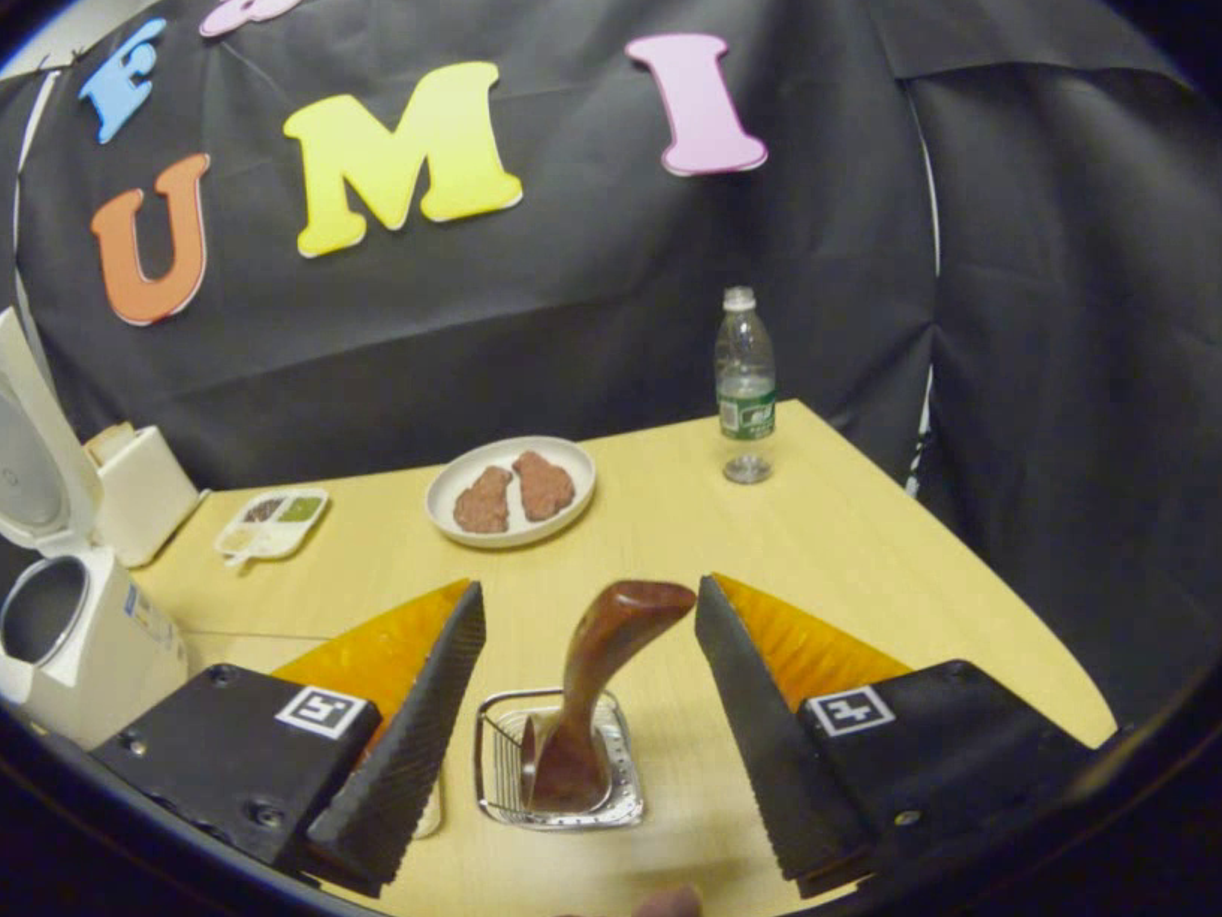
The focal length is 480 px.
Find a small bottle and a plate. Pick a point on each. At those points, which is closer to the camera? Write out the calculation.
Small bottle: at (745, 362), depth ≈ 43.0 cm
Plate: at (560, 452), depth ≈ 57.6 cm
Depths: 43.0 < 57.6
Closer: small bottle
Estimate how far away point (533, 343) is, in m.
0.693
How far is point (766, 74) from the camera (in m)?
0.566
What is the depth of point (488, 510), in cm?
49.8
